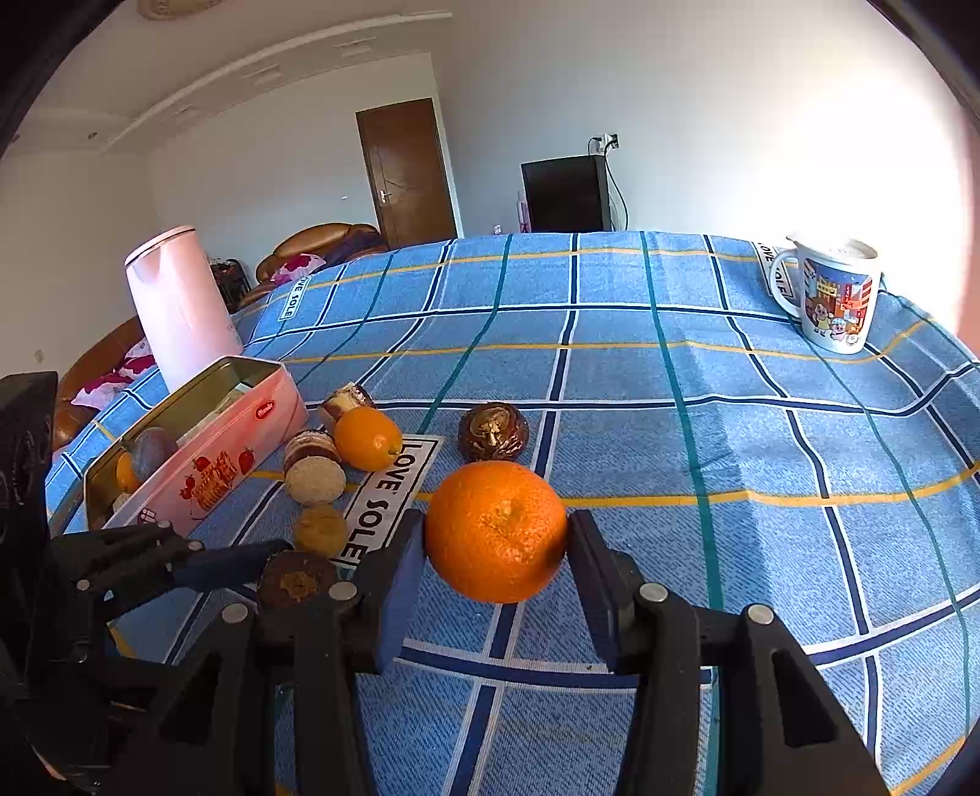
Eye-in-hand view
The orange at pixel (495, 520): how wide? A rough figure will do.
4 cm
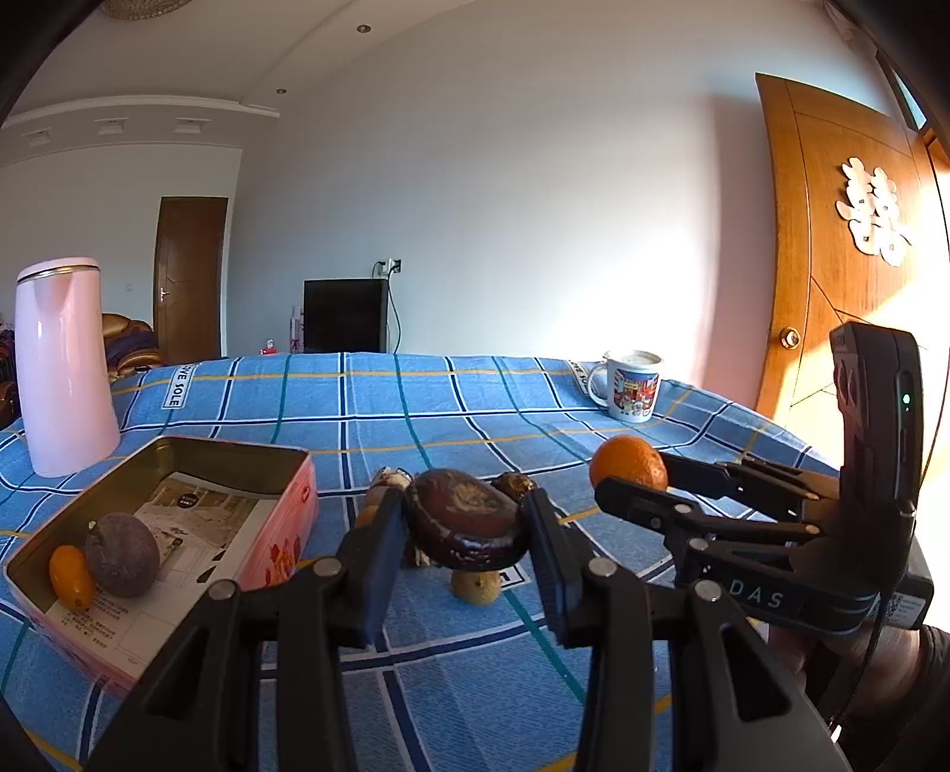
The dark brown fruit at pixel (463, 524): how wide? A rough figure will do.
4 cm
